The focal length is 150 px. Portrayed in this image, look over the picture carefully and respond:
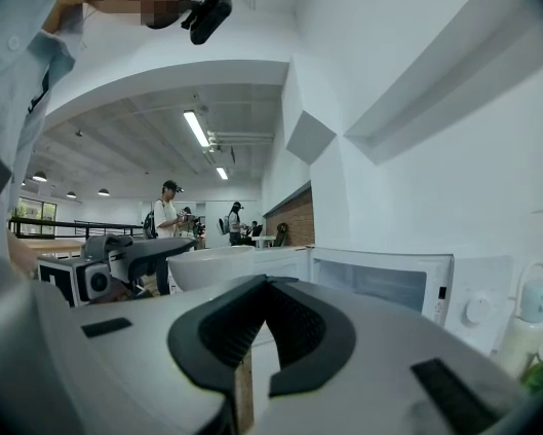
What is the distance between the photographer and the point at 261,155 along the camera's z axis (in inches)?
149.92

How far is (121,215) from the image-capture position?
3801mm

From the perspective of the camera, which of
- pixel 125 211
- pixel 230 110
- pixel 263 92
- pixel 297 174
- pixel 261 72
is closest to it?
pixel 261 72

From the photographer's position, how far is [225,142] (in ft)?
9.08

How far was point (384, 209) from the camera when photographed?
0.60m

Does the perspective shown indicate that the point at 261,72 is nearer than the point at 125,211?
Yes

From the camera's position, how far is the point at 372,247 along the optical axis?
0.59 m

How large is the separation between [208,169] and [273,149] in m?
2.90

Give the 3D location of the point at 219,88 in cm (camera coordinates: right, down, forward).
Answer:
(-77.9, -189.3, 177.6)

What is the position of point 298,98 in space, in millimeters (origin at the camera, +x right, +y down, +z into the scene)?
(143, -605, 654)

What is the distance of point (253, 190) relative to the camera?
5.05m

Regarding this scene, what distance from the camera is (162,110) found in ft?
6.83

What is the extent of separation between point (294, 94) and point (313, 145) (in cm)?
32.4

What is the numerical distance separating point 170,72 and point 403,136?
4.578 ft

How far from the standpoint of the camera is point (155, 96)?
1720 millimetres

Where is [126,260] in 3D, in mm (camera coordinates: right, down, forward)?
(-162, 54, 136)

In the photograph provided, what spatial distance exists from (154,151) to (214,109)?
100.07 inches

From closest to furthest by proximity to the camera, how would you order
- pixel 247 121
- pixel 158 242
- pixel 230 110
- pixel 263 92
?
pixel 158 242
pixel 263 92
pixel 230 110
pixel 247 121

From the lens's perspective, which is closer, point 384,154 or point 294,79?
point 384,154

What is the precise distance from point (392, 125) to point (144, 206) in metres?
5.71

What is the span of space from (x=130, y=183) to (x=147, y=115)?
10.312 feet

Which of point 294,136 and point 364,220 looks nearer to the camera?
point 364,220

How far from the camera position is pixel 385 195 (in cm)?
59.1
